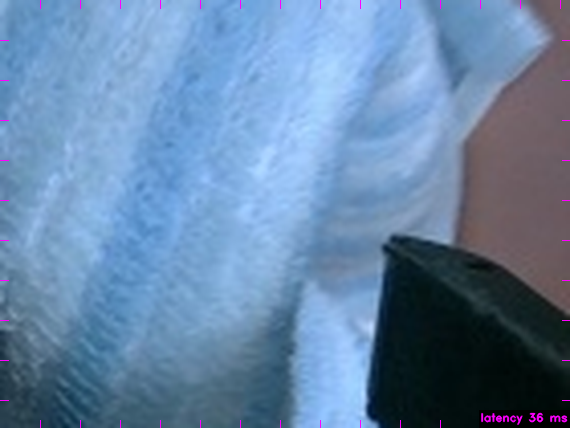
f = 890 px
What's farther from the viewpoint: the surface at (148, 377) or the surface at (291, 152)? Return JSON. {"answer": "surface at (291, 152)"}
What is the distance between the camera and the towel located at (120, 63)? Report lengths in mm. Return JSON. {"answer_mm": 102}
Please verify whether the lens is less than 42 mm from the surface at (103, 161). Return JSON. {"answer": false}
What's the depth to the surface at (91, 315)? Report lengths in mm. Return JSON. {"answer_mm": 83}
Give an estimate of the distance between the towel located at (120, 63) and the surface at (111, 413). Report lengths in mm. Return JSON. {"answer_mm": 41}
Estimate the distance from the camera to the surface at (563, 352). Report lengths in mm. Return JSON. {"answer_mm": 80}
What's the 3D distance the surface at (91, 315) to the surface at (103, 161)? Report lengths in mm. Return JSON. {"answer_mm": 20}
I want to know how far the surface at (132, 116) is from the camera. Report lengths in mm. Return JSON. {"answer_mm": 99}
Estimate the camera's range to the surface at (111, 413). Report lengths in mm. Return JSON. {"answer_mm": 85}
